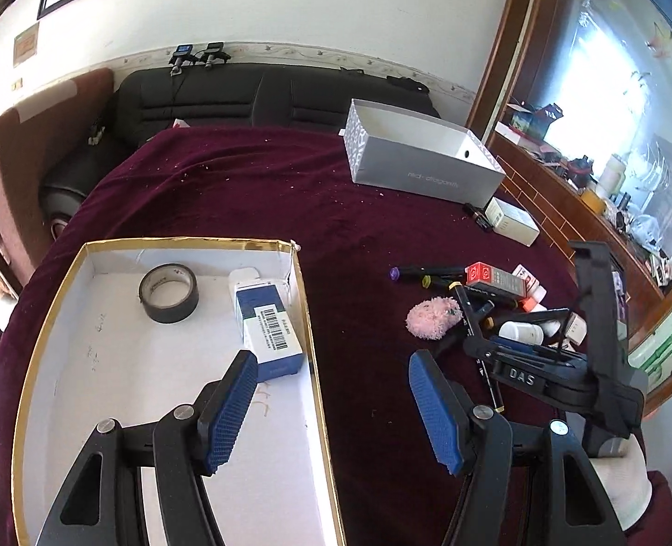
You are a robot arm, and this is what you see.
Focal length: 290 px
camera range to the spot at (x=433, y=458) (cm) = 18.4
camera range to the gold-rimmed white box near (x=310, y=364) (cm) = 19.2
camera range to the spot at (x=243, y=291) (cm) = 22.1
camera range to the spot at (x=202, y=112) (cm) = 112.9
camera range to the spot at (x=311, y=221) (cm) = 36.9
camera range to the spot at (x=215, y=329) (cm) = 22.6
